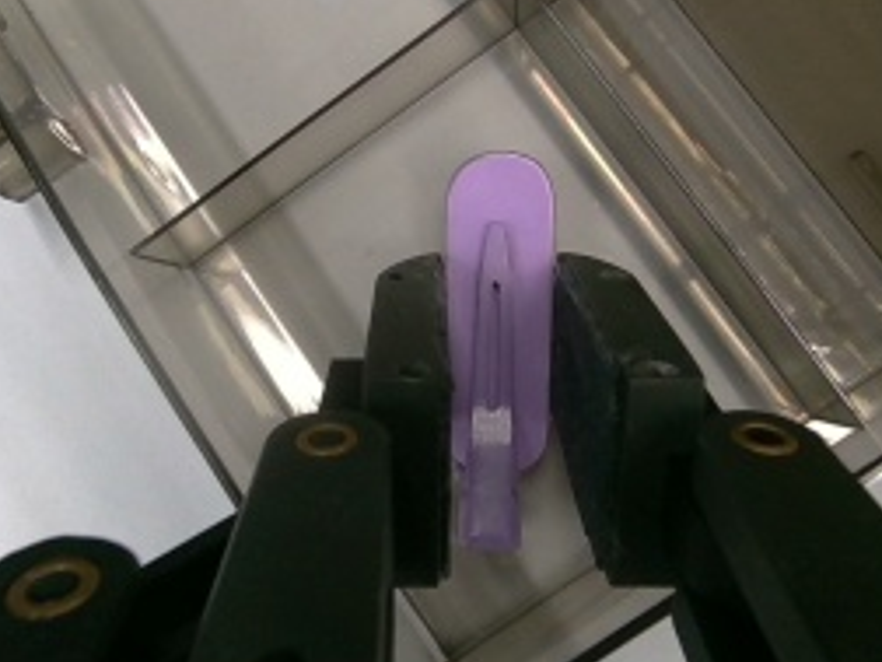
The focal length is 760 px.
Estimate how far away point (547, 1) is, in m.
0.12
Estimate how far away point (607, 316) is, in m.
0.08
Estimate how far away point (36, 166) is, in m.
0.09
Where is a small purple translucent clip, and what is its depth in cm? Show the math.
Location: (498, 201)
Endpoints: (498, 155), (498, 551)
Size in the image = 551 - 155 = 396 px
Physical size ≈ 5.0 cm
Distance from the camera = focal length * physical size / size in the image = 760 * 5.0 / 396 = 9.6 cm
